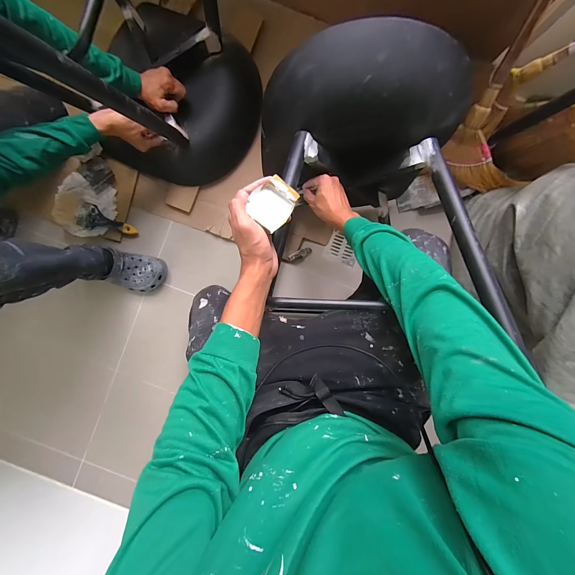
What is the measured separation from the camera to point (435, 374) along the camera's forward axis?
307 millimetres

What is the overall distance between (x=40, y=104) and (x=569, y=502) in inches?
44.15

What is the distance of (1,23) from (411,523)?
1.984 feet

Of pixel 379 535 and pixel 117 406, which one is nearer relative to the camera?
pixel 379 535

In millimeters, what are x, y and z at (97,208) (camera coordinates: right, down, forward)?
(-545, -226, 773)

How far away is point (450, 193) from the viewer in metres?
0.51

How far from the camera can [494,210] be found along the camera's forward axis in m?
0.73

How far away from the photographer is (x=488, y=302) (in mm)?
451

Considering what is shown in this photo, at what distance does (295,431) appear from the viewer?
406 mm

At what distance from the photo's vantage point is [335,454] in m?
0.39

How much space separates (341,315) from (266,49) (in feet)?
2.62

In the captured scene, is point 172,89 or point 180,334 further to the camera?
point 180,334

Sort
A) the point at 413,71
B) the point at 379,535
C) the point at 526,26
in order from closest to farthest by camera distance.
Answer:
1. the point at 379,535
2. the point at 413,71
3. the point at 526,26

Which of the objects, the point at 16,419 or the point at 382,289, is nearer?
the point at 382,289

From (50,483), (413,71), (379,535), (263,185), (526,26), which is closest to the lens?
(379,535)

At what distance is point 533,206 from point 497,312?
12.07 inches

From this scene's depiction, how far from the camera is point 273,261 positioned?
1.317 ft

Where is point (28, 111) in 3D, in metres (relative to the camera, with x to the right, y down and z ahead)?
(-0.648, -0.441, 0.672)

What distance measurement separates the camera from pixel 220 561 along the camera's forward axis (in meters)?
0.23

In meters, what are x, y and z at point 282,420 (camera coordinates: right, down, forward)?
(-0.009, 0.209, 0.430)

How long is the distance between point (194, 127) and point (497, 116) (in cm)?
75.8

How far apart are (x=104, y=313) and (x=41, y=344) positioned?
225 millimetres

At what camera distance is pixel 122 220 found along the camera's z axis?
0.79 metres
